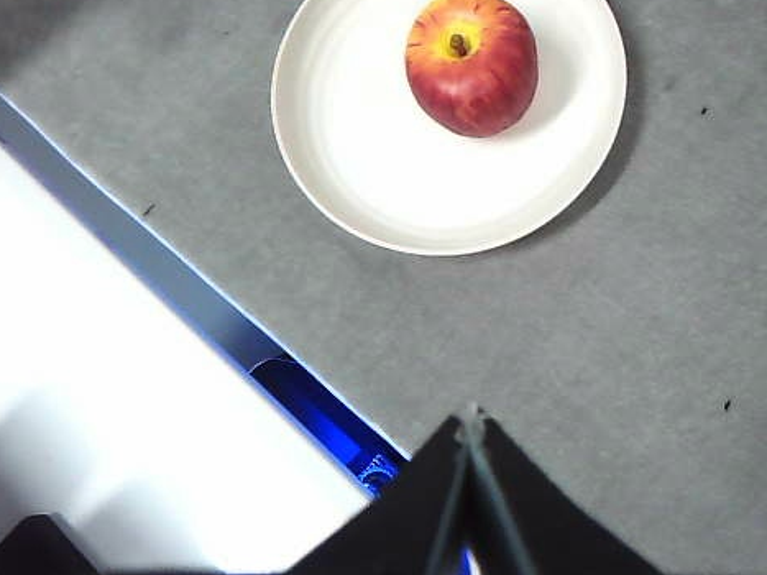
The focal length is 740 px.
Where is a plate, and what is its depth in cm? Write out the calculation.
Location: (408, 184)
Endpoints: (271, 89), (624, 89)
Span in pixels = 624 - 271 = 353 px
Real span: about 20.3 cm
Depth = focal length * real span / span in pixels = 740 * 20.3 / 353 = 42.6 cm
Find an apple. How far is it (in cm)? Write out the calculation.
Location: (470, 43)
Endpoints: (406, 61), (536, 61)
Span in pixels = 536 - 406 = 130 px
Real span: about 6.7 cm
Depth = focal length * real span / span in pixels = 740 * 6.7 / 130 = 38.1 cm
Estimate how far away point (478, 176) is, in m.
0.42
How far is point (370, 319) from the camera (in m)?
0.41
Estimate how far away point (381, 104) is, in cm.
43.9
